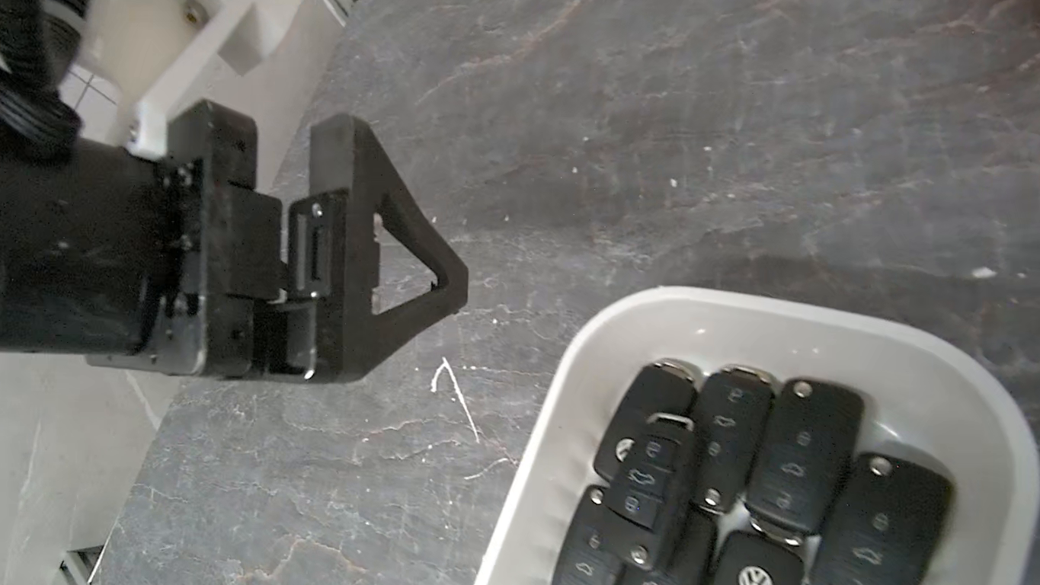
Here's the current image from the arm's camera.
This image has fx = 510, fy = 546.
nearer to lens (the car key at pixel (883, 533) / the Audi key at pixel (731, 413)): The car key.
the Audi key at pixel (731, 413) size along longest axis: 2.7 inches.
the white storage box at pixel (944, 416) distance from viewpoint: 7.5 inches.
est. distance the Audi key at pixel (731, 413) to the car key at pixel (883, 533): 2.8 inches.
